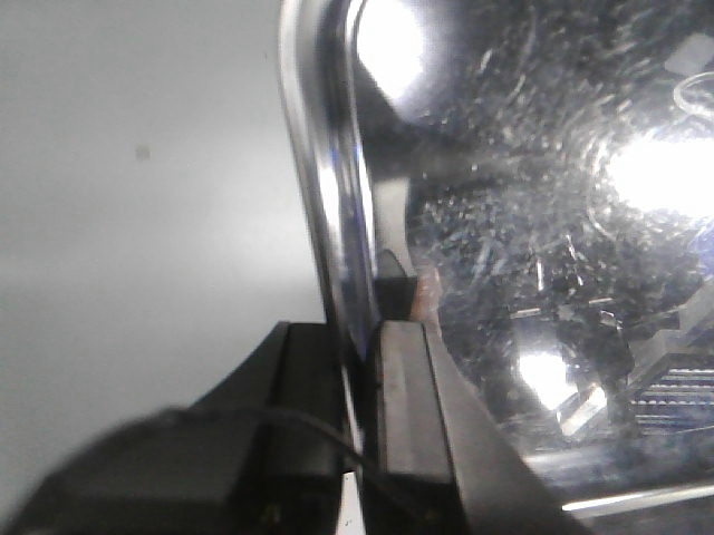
What is the distance between the camera and the point at (309, 465) in cm? 7.4 cm
Tell me the depth offset from the point at (283, 511) to the point at (643, 126). Measure in cm. 6.4 cm
Compute the depth of the point at (696, 418) in camera coordinates. Measure in cm. 16.9 cm
Which one's nearer, the point at (333, 247) or the point at (687, 315)? the point at (333, 247)
Depth to the point at (428, 91), please. Measure in cm. 13.3 cm
In the actual world, the point at (687, 315) is how far from the point at (283, 511) in cm? 13.3 cm
